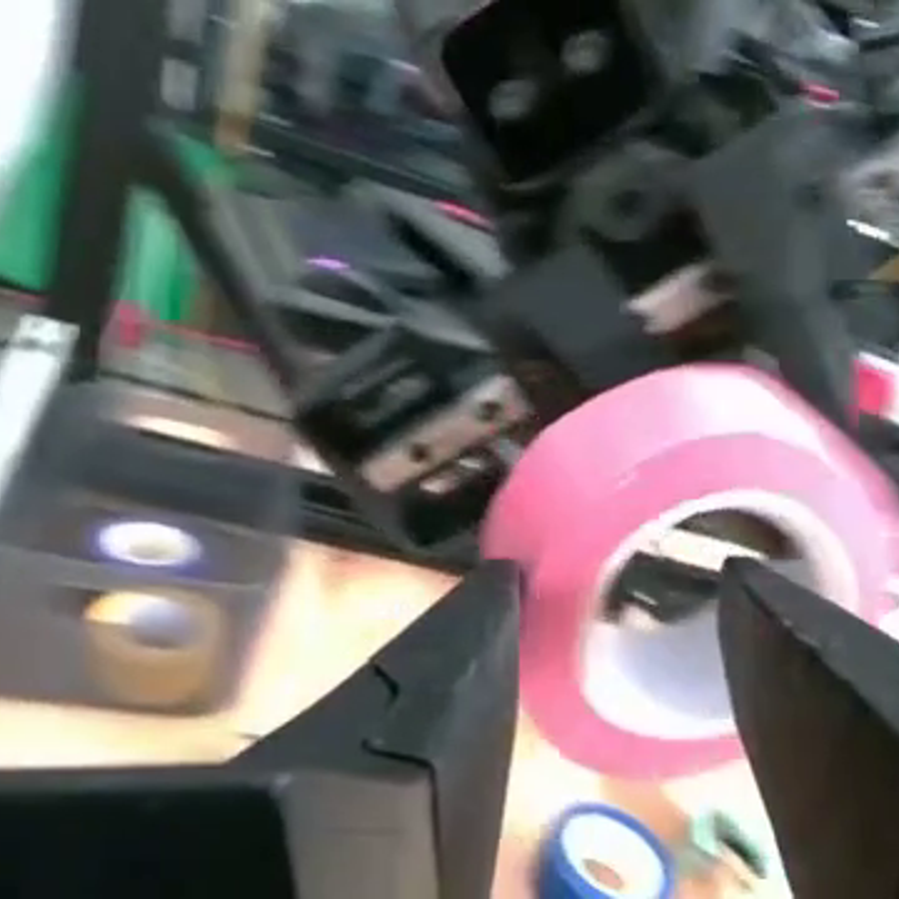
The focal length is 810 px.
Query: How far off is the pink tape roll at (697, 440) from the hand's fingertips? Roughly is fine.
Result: 0.02 metres.
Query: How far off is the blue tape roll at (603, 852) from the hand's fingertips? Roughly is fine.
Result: 0.32 metres.
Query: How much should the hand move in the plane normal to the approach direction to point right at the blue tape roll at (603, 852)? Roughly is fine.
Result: Right 0.01 metres, down 0.26 metres.
